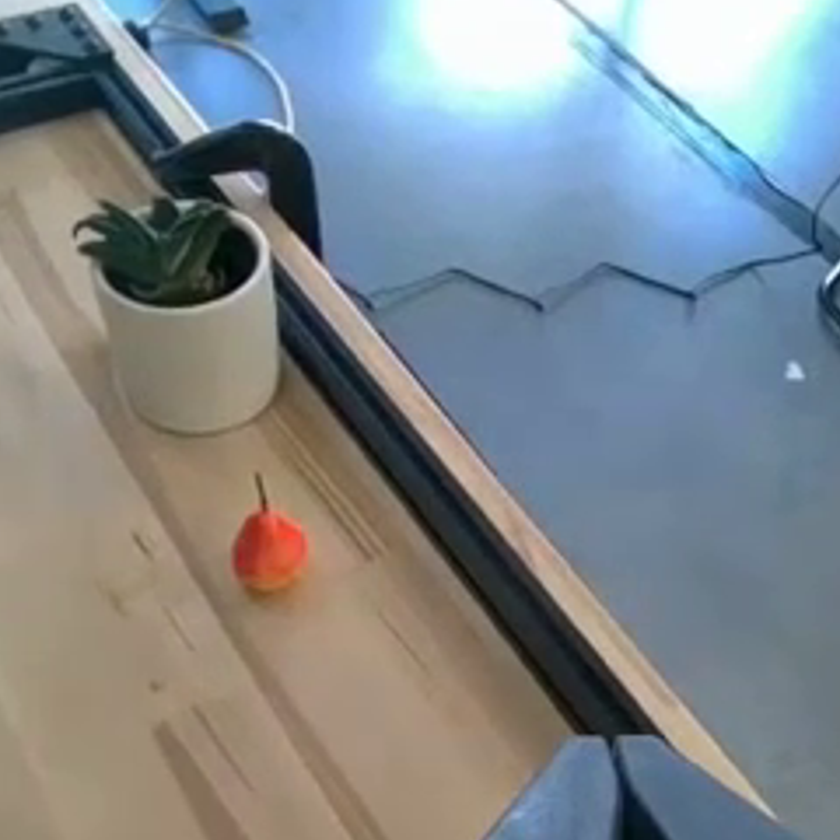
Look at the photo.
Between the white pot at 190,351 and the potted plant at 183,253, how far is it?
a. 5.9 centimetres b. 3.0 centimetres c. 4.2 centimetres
c
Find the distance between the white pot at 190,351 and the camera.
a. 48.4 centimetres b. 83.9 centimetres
a
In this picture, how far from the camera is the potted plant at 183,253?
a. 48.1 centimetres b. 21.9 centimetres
a
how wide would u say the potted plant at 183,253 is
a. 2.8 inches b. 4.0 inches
a
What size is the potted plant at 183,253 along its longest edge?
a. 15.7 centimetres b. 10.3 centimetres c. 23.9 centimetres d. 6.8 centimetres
b
